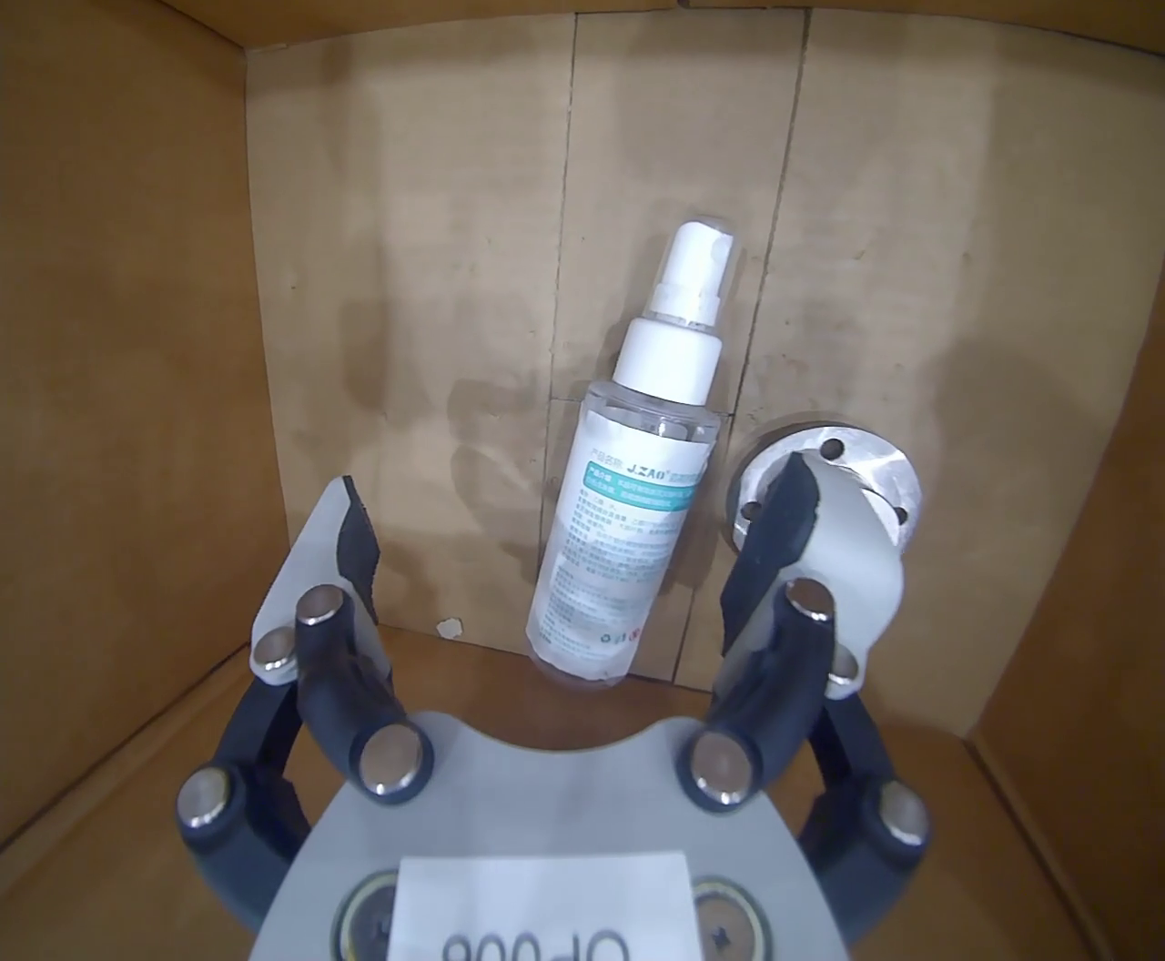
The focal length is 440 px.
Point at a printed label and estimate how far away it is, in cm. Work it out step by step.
Pixel: (628, 511)
Edges: (551, 533), (665, 566)
Apparent span = √((665 - 551)² + (566 - 533)²) = 119 px
Actual span ≈ 3.4 cm
Distance from the camera = focal length · actual span / apparent span = 440 · 3.4 / 119 = 12.6 cm
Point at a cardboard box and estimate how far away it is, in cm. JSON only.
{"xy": [136, 365], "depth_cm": 12.3}
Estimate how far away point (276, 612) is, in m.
0.08
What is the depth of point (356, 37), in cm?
12.5
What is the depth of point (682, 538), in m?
0.15
